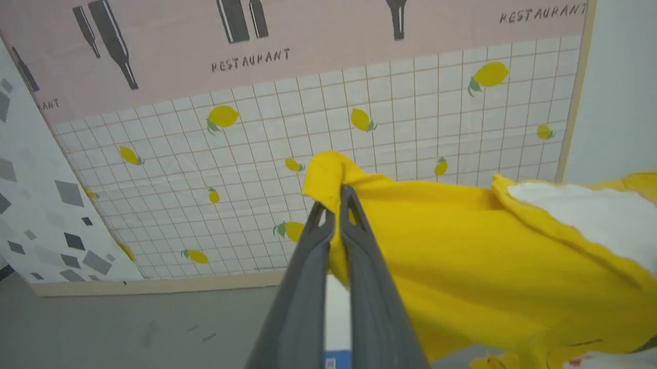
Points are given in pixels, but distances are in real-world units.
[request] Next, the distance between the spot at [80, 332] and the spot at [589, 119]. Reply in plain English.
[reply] A string stretched from the spot at [80, 332] to the spot at [589, 119] would measure 174.5 cm.
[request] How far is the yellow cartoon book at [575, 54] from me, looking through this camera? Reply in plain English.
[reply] There isn't a yellow cartoon book in this view.
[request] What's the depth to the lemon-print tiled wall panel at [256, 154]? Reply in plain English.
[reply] From where the picture was taken, the lemon-print tiled wall panel at [256, 154] is about 61.4 cm away.
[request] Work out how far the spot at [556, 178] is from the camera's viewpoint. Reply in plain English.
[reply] From where the picture was taken, the spot at [556, 178] is about 60.6 cm away.
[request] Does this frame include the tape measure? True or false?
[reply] False.
